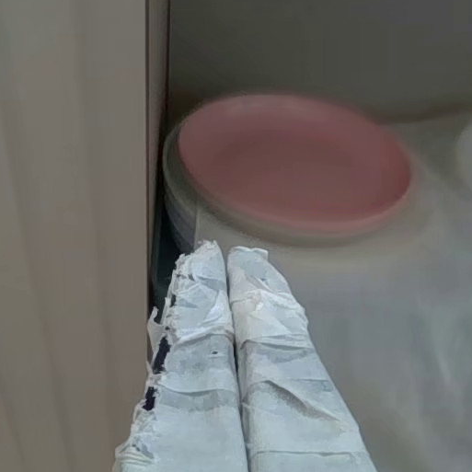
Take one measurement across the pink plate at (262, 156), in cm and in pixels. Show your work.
True span ≈ 18.7 cm
Opposite edges: (179, 138), (408, 188)
Span in the image = √((408 - 179)² + (188 - 138)²) = 234 px
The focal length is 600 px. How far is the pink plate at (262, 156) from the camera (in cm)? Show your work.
Depth = focal length · true span / span in the image = 600 · 18.7 / 234 = 47.9 cm
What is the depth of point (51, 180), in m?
0.333
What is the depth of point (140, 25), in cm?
27.8
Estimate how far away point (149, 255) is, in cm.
37.8
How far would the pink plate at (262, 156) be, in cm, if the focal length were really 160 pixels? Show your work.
Depth = focal length · true span / span in the image = 160 · 18.7 / 234 = 12.8 cm
